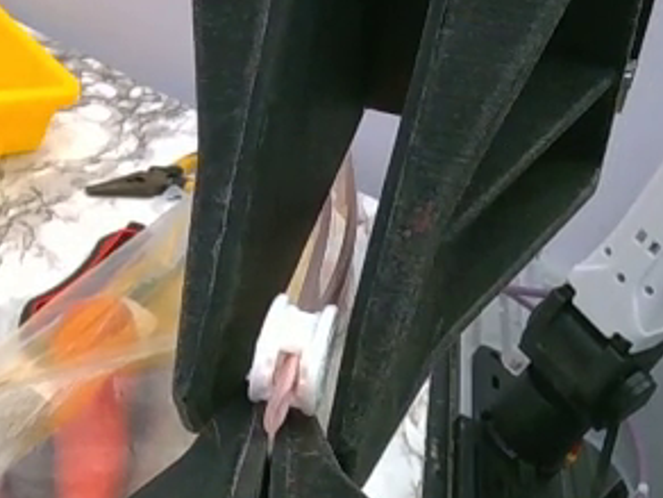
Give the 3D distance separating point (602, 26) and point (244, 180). 6.2 centimeters
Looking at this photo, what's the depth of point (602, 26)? 14.1 centimeters
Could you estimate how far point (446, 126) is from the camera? 11.5 centimeters
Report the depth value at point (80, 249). 61.5 centimeters
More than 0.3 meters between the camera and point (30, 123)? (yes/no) yes
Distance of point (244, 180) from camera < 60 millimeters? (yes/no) no
